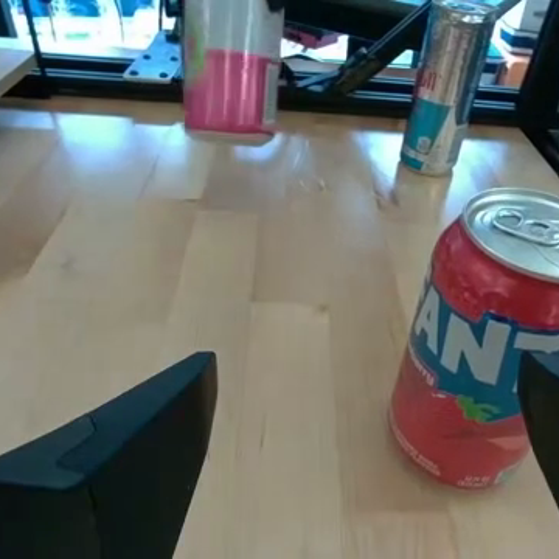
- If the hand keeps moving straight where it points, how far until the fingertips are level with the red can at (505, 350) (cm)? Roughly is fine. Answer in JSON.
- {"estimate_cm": 5}
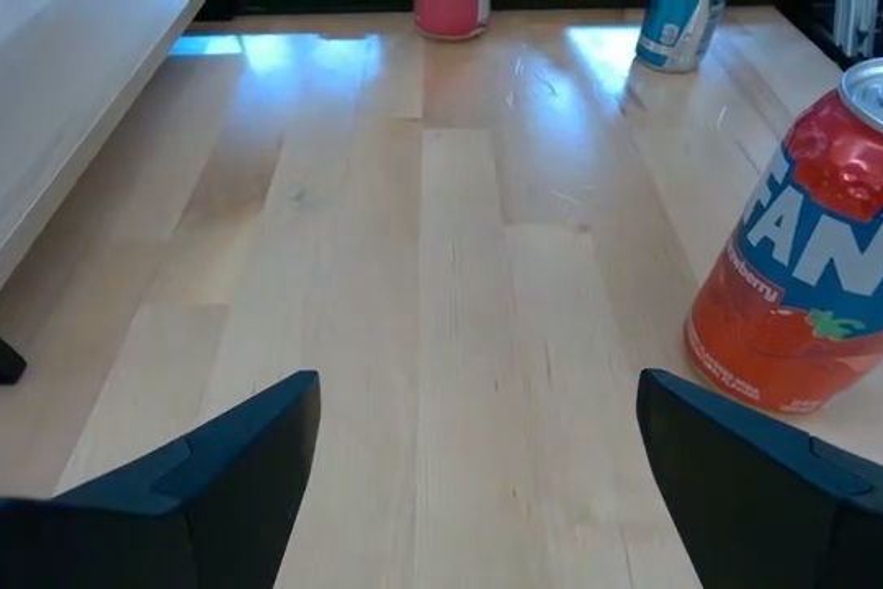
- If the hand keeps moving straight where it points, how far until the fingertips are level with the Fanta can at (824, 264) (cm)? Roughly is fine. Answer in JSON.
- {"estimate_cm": 6}
